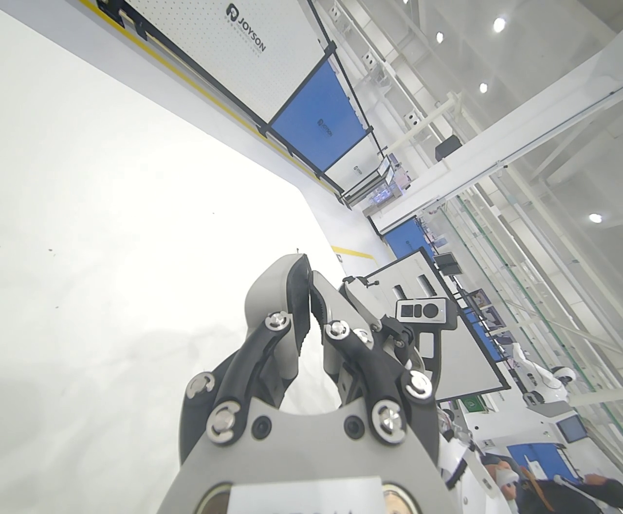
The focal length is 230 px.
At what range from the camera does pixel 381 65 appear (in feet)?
12.530

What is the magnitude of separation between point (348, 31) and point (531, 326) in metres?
6.086

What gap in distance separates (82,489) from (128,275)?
0.535 ft

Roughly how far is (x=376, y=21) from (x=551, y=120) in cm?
378.9

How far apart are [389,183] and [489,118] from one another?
1.877 metres

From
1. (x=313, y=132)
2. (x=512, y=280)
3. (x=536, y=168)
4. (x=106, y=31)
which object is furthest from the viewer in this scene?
(x=512, y=280)

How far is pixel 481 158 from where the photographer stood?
2.835 metres

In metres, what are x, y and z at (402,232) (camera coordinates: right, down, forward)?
(1.685, -0.679, 3.860)

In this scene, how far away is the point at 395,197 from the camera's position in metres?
3.756

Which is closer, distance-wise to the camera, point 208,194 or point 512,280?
point 208,194

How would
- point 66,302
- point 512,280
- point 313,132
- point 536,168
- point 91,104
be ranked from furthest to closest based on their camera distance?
point 512,280 → point 536,168 → point 313,132 → point 91,104 → point 66,302

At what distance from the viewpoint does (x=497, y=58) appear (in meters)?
2.757

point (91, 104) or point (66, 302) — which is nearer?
point (66, 302)

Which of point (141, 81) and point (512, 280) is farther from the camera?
point (512, 280)

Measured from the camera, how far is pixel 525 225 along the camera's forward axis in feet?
11.620

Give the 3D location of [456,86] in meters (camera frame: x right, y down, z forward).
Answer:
(2.543, -3.141, 3.639)

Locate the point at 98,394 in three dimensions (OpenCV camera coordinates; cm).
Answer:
(-15.4, 9.0, 15.8)

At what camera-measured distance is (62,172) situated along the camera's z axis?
0.208 metres

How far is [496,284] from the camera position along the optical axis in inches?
154.98

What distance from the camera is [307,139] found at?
2.561 m

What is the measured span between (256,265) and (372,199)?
4.089 m

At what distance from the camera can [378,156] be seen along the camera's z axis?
10.689ft

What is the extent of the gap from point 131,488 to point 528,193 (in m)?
4.938
